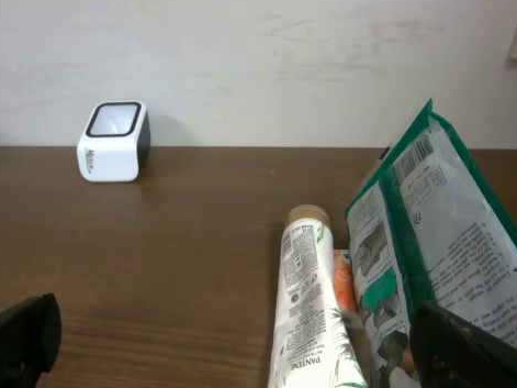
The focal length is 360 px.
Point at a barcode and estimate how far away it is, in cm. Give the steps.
Location: (420, 150)
Endpoints: (396, 173), (430, 140)
Size in pixels = √((430 - 396)² + (173 - 140)²) = 47 px
True size ≈ 3.6 cm
Distance from the camera = focal length · true size / size in pixels = 360 · 3.6 / 47 = 27.6 cm
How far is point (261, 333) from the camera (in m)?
0.29
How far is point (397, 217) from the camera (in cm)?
26.3
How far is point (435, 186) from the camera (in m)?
0.23
